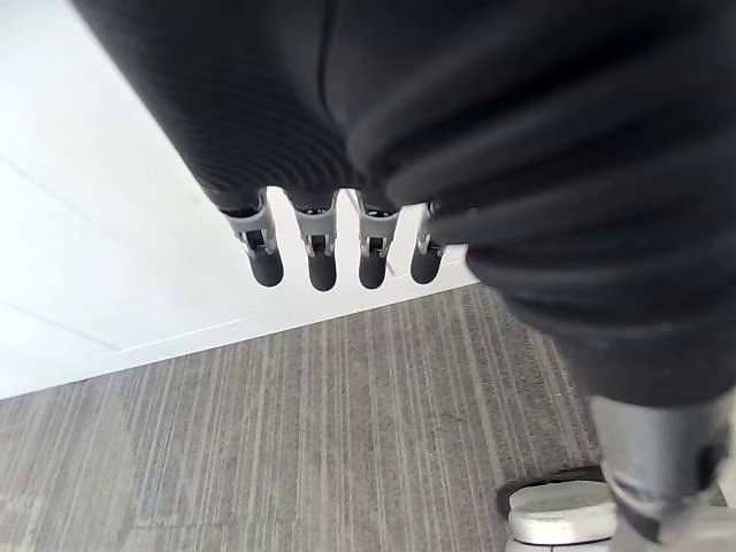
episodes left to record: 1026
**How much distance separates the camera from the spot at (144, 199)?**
466 millimetres

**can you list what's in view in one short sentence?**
there's a black robot hand with grey finger joints, a black ribbed sleeve-like part, a white surface, a striped grey floor and a rounded white and black object at the bottom.

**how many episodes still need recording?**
1026 episodes

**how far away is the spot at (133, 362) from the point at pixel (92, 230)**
518 millimetres

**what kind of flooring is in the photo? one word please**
carpet

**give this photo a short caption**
black robot fingers above a grey striped floor

